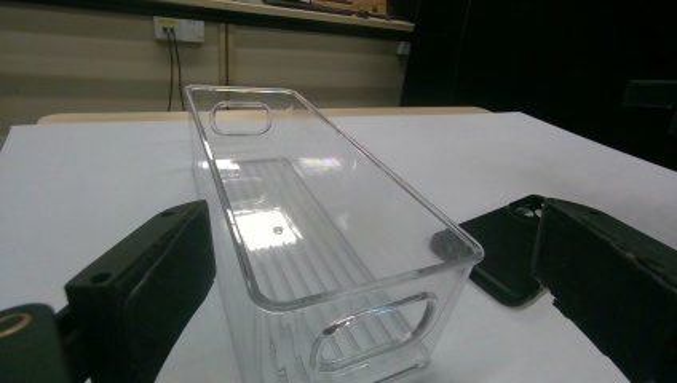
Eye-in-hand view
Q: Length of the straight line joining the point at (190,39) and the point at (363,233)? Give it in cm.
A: 137.9
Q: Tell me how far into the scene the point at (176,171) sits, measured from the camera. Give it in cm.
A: 32.0
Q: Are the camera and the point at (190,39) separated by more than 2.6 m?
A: No.
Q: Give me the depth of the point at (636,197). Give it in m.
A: 0.418
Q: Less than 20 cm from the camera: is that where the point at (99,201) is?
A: No.
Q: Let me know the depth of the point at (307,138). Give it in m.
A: 0.311
